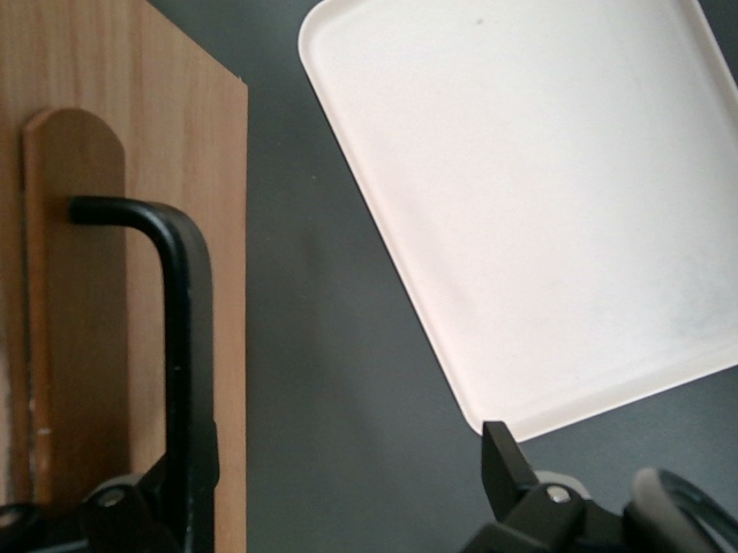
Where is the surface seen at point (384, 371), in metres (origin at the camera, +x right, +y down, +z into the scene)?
(0.009, 0.080, 0.378)

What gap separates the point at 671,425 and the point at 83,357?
390 millimetres

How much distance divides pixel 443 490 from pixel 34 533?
33.7cm

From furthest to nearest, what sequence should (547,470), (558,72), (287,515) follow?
(287,515)
(547,470)
(558,72)

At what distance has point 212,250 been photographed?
19.7 centimetres

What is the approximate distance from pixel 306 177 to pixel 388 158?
7.1 cm

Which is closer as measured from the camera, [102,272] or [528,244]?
[102,272]

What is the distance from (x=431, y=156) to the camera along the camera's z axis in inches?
13.85

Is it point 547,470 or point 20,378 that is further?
point 547,470

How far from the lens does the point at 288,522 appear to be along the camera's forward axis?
408 millimetres

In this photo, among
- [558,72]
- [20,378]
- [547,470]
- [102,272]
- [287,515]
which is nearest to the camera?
[20,378]

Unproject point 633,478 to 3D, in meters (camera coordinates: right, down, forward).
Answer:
(0.205, 0.160, 0.348)

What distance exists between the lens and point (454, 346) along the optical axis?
36.2 cm

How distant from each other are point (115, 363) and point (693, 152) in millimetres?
379

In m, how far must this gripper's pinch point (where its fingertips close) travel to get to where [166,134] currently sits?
0.126

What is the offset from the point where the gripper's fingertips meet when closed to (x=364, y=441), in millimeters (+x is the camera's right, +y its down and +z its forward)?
(1, 91, 232)

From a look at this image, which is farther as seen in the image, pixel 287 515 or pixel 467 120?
pixel 287 515

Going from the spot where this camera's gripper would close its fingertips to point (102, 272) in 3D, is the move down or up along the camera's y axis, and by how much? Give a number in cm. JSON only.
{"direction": "up", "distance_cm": 5.5}

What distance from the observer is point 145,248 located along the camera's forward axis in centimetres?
14.8

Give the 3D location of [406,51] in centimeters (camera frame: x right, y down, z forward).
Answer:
(2.5, -17.8, 34.8)

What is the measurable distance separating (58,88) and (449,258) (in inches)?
11.10

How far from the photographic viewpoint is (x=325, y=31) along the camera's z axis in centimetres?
35.7

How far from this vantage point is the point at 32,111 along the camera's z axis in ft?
0.362

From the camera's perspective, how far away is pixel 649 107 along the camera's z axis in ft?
1.054

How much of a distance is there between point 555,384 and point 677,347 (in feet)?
0.306

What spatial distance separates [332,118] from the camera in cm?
36.2

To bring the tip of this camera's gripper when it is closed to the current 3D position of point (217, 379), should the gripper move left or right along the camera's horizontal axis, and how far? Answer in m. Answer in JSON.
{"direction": "left", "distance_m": 0.060}
